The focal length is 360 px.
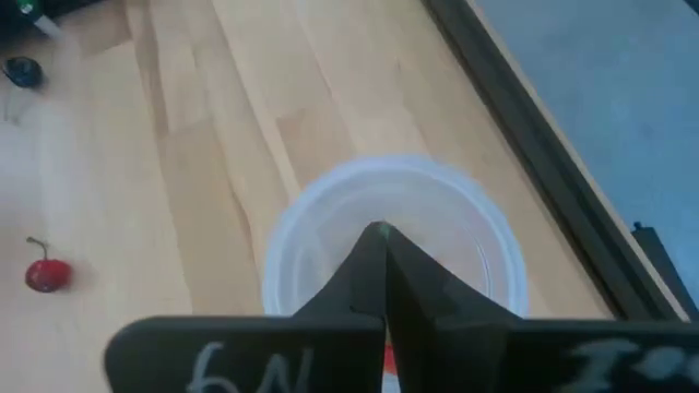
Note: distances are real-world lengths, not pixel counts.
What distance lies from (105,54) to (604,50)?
1.42m

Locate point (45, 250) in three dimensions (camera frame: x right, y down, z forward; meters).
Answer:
(-0.215, 0.040, 0.251)

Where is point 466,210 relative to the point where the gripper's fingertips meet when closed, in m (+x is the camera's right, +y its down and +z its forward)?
(0.042, -0.012, 0.046)

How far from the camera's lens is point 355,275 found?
7.5 centimetres

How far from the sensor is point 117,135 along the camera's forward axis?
274 millimetres

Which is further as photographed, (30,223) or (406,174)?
(30,223)

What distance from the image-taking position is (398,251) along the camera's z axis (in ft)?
0.29

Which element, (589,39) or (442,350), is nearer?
(442,350)

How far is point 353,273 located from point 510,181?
18.7 centimetres

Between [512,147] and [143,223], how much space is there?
259mm

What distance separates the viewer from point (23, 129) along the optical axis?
0.29 metres

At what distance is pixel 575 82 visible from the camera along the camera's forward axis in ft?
3.79

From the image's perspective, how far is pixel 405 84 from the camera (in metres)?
0.26

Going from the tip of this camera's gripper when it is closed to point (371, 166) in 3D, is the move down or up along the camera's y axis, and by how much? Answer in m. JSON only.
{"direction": "up", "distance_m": 0.031}

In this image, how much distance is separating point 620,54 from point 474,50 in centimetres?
127.2

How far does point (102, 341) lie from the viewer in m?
0.23

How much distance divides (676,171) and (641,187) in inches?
4.39

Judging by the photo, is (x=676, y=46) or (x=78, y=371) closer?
(x=78, y=371)

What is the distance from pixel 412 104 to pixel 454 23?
2.83 inches

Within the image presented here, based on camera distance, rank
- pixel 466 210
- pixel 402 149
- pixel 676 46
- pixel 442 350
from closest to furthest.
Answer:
pixel 442 350, pixel 466 210, pixel 402 149, pixel 676 46

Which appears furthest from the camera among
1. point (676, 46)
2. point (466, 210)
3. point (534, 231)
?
point (676, 46)

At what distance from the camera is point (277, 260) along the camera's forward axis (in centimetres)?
14.6

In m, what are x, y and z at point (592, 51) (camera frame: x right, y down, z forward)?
(0.820, -0.476, 1.180)

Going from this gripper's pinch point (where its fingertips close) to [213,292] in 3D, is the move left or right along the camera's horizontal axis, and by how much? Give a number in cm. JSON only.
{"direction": "left", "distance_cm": 9.7}

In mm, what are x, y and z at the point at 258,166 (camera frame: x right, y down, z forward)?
(-63, -20, 253)

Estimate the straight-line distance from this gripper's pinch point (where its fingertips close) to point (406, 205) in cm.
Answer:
6.1

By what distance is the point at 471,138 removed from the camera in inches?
9.53
